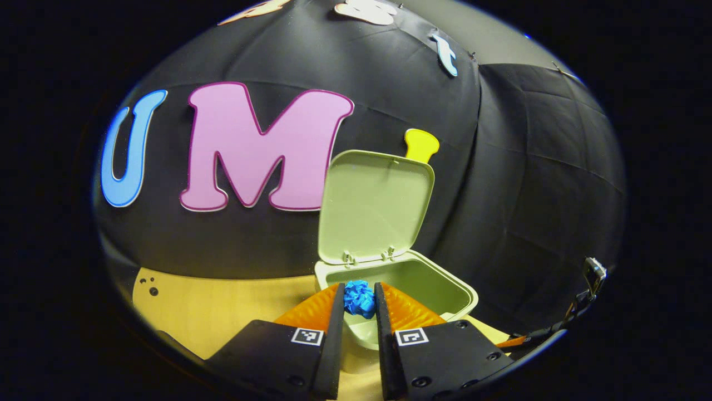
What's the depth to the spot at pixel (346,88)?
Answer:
29.7 cm
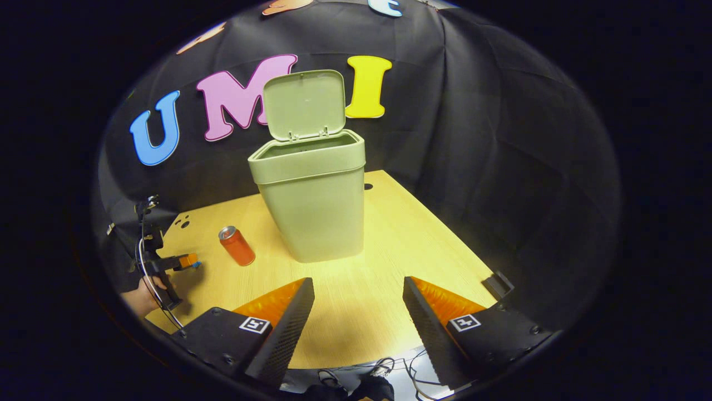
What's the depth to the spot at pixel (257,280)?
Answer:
34.6 cm
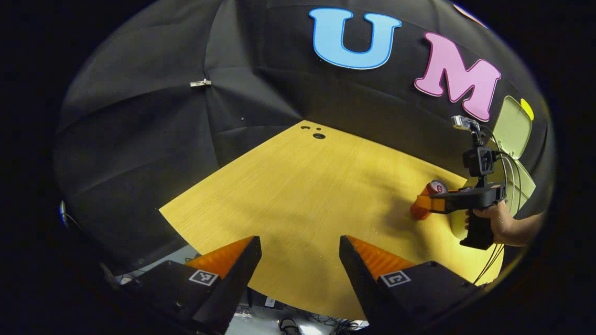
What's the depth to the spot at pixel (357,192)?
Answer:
43.1 cm
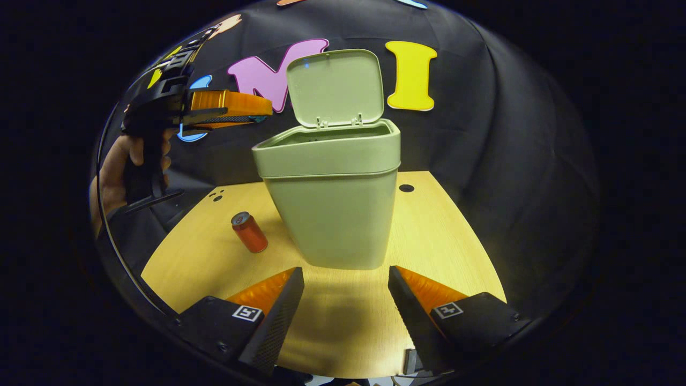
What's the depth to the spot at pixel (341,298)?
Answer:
27.4 cm
